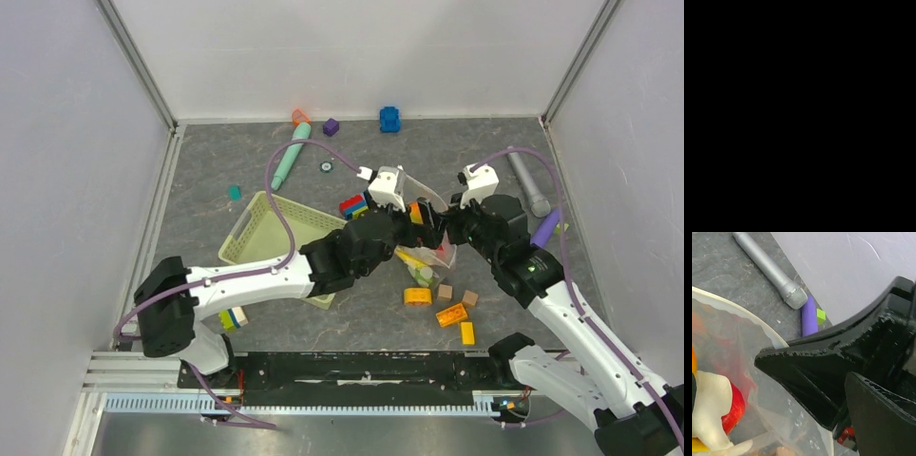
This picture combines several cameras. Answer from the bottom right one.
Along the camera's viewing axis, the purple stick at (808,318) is twenty-two inches out.
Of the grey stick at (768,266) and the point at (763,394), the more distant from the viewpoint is the grey stick at (768,266).
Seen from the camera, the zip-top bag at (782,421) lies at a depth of ten inches.
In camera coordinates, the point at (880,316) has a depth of five inches.
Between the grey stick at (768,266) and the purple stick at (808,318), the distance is six inches.
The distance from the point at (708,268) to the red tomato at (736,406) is thirteen inches.
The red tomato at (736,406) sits eleven inches from the camera.
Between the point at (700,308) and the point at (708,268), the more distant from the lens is the point at (708,268).
